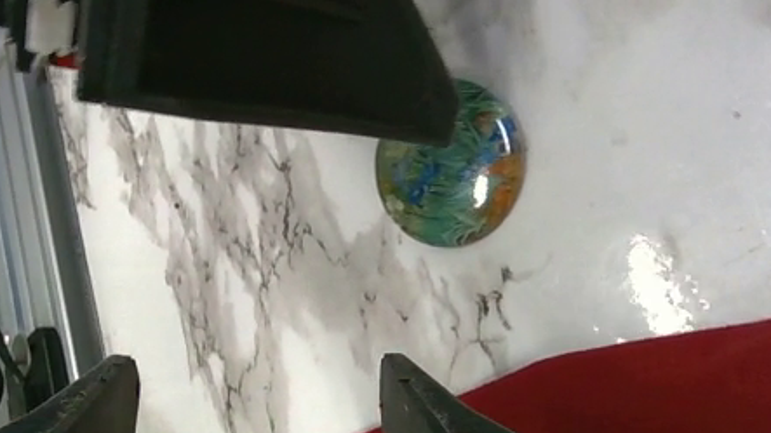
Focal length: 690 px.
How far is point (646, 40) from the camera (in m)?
0.143
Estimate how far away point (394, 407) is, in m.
0.133
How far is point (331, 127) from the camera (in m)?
0.144
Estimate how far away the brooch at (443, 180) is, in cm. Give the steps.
True size: about 4.1 cm
Endpoints: (394, 221), (516, 121)
Size in pixels = sqrt((516 - 394)^2 + (221 - 121)^2) = 158 px
Depth = focal length * true size / size in pixels = 690 * 4.1 / 158 = 17.9 cm
